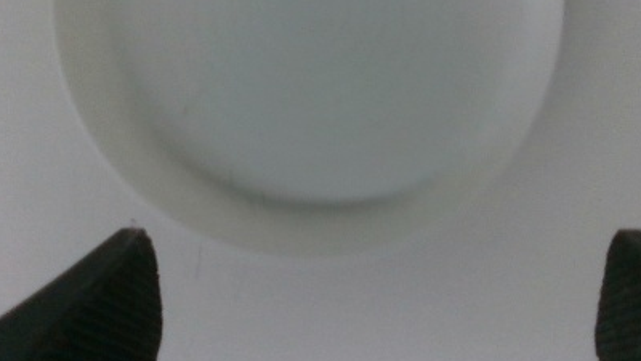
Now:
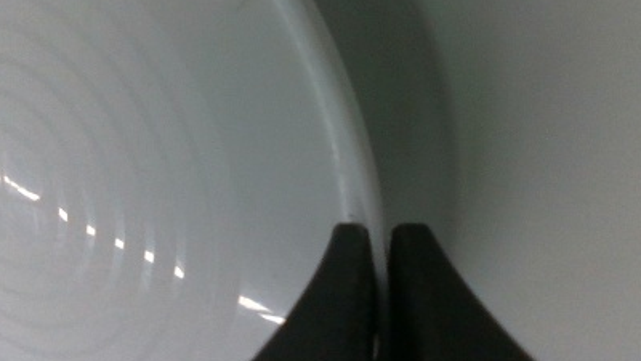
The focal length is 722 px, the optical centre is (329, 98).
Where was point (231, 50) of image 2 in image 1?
out of view
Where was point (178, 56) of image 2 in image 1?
out of view
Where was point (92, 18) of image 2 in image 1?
out of view
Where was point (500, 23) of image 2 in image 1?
out of view
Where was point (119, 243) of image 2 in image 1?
out of view
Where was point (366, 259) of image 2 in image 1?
on the gripper
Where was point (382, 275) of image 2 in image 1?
on the gripper
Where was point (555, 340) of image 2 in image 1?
out of view
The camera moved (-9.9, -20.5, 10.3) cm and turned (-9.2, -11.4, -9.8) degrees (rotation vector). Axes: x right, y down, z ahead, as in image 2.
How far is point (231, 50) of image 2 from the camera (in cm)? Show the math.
Same point in image 1: out of view, so can't triangulate
Depth ≈ 13.9 cm
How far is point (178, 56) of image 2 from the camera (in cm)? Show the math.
Same point in image 1: out of view, so can't triangulate
Depth ≈ 14.1 cm
